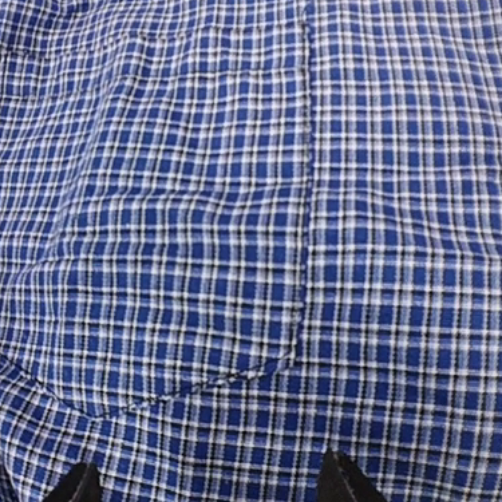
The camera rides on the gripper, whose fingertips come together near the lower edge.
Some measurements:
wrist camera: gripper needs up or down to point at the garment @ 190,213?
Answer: up
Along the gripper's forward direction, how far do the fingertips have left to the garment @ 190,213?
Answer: ~5.9 centimeters
